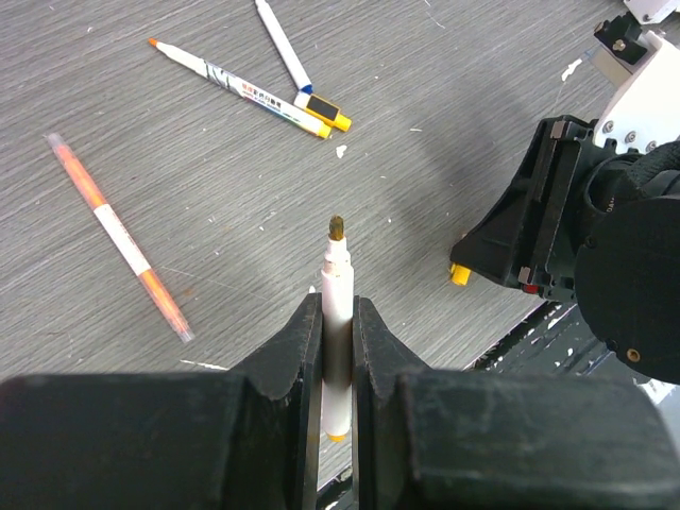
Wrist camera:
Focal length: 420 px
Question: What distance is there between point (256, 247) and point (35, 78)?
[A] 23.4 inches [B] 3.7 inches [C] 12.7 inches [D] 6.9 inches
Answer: [D]

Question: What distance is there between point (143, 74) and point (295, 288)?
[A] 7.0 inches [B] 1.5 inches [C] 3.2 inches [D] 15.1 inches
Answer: [A]

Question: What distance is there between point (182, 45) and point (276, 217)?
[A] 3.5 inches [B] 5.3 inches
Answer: [B]

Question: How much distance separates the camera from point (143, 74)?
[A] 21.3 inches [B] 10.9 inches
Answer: [B]

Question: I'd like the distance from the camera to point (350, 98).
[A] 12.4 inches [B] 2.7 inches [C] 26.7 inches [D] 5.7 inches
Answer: [A]

